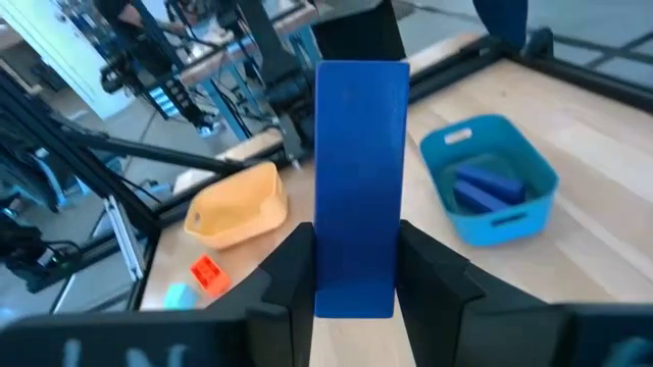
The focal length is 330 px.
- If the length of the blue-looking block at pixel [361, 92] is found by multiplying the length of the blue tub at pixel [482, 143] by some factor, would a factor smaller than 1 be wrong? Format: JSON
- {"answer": "no"}
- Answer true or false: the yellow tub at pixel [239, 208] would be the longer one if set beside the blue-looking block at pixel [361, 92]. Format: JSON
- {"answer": "true"}
